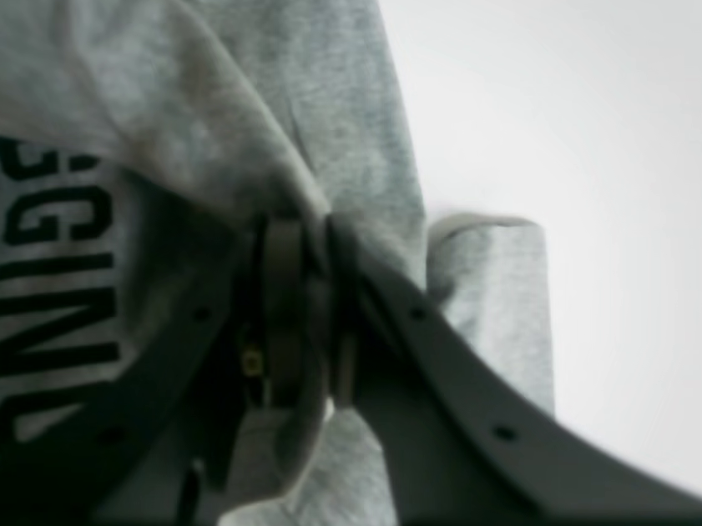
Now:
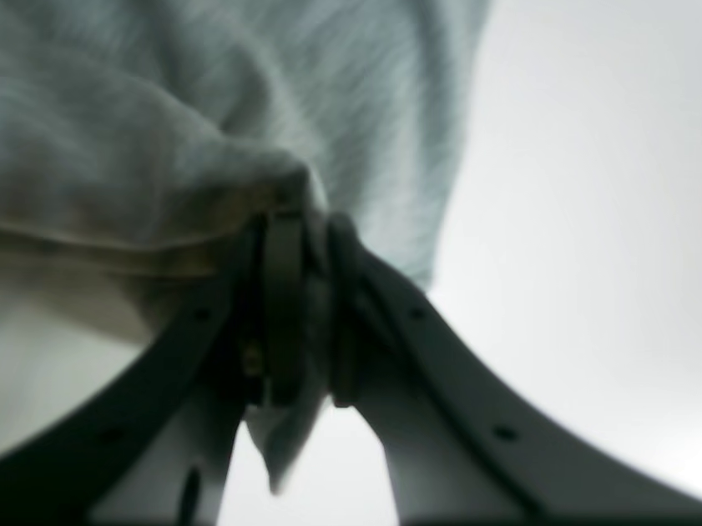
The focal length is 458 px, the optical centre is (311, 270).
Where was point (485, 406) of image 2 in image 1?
on the gripper
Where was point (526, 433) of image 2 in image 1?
on the gripper
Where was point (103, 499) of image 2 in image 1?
on the gripper
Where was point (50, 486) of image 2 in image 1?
on the gripper
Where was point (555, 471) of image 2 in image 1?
on the gripper
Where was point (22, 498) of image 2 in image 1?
on the gripper
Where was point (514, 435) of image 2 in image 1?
on the gripper
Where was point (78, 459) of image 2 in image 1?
on the gripper
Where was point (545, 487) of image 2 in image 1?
on the gripper
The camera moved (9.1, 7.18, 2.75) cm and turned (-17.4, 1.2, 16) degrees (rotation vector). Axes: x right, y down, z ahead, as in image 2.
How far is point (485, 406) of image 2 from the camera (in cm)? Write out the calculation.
Match in image 1: it moves with the camera, so can't triangulate
Depth ≈ 6.3 cm
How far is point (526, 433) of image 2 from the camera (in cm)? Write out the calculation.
Match in image 1: it moves with the camera, so can't triangulate
Depth ≈ 5.8 cm
